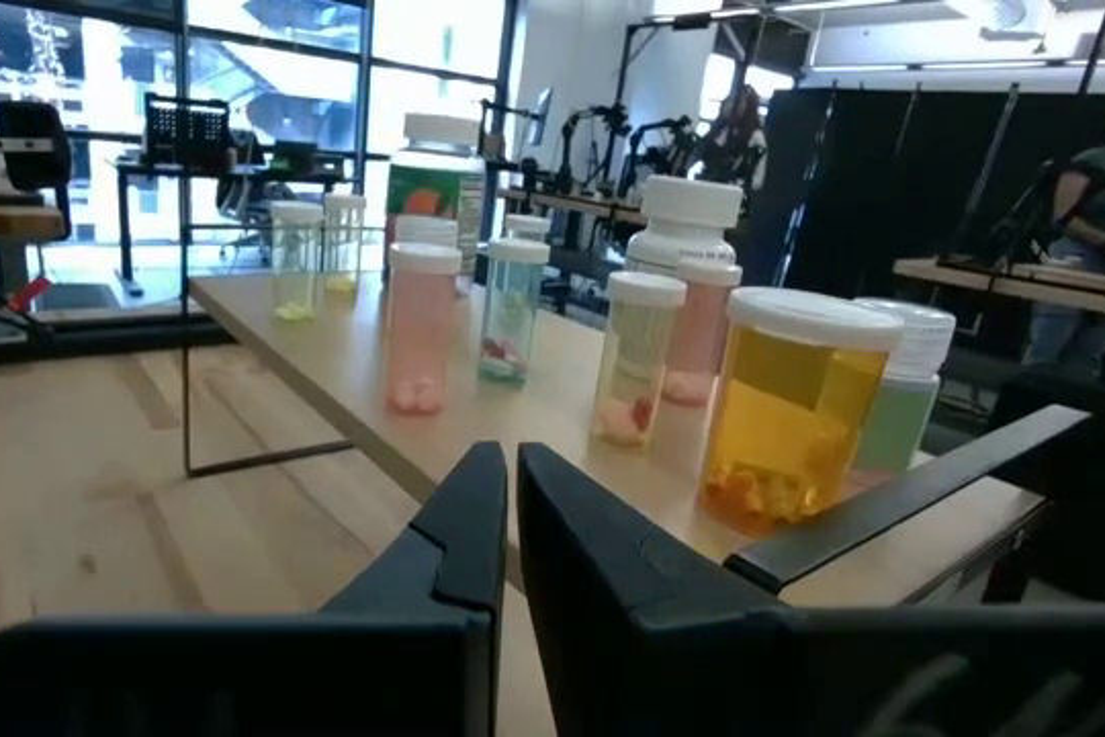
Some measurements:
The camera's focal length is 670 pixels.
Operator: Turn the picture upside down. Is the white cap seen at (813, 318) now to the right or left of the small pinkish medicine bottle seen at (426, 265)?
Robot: left
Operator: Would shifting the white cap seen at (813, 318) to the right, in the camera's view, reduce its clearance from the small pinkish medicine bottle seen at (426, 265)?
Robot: no
